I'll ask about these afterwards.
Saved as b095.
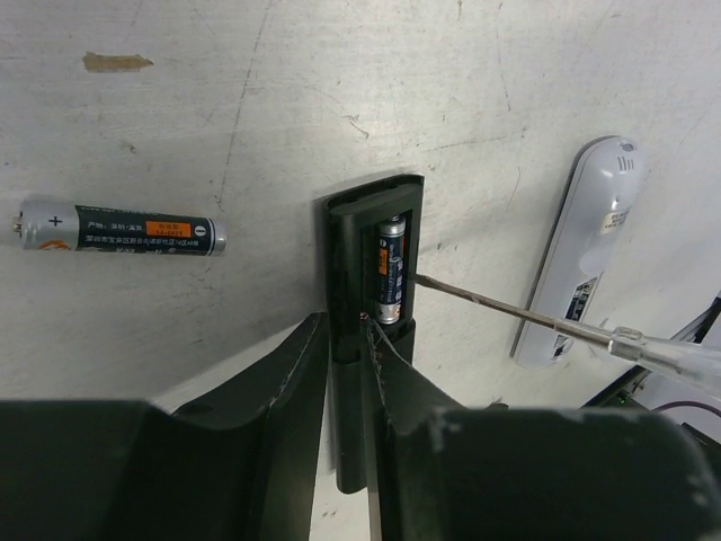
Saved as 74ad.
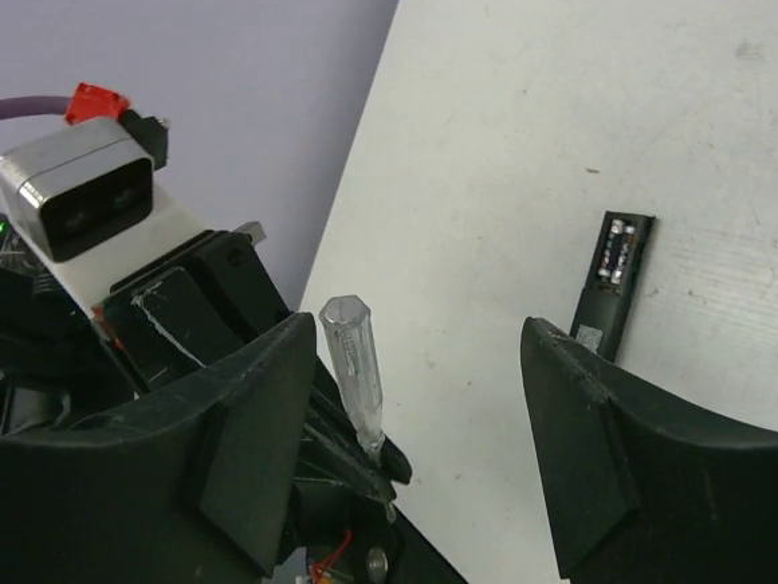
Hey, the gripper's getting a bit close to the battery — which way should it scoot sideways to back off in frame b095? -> right
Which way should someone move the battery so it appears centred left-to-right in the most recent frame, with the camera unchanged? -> left
